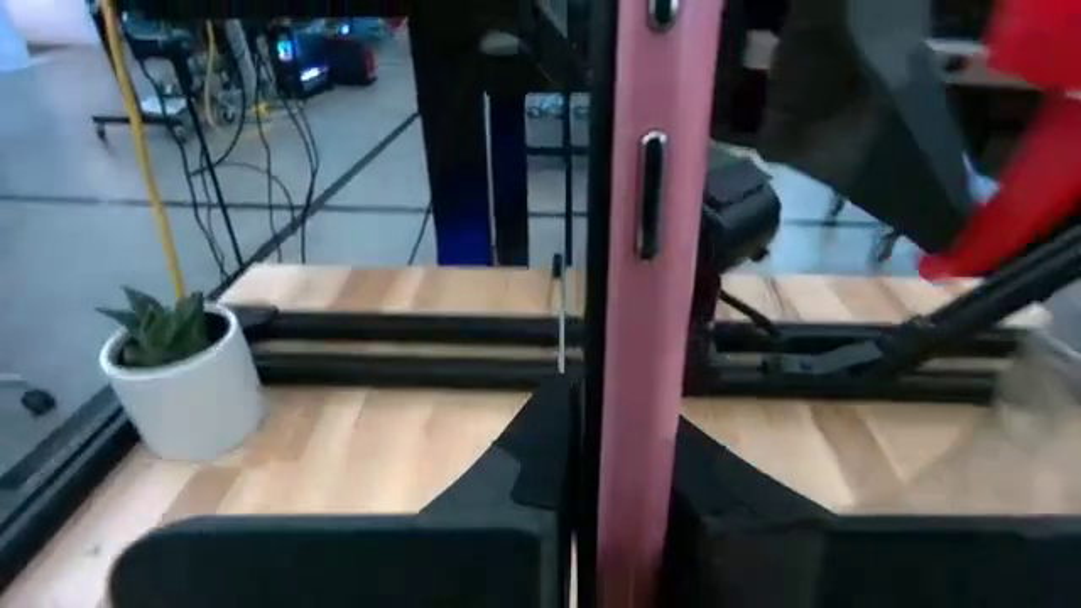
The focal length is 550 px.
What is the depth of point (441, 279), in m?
0.532
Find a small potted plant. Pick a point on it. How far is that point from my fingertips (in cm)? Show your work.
Where the fingertips would meet: at (595, 405), depth ≈ 11.0 cm
Small potted plant: at (178, 365), depth ≈ 31.8 cm
Forward = object depth - fingertip depth = 31.8 - 11.0 = 20.8 cm
Right of the fingertips ≈ -22.5 cm
Down from the fingertips ≈ 1.3 cm
Total distance = √(forward² + right² + down²) = √(20.8² + (-22.5)² + 1.3²) = 30.7 cm
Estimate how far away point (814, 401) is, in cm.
39.1
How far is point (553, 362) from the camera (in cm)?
40.4
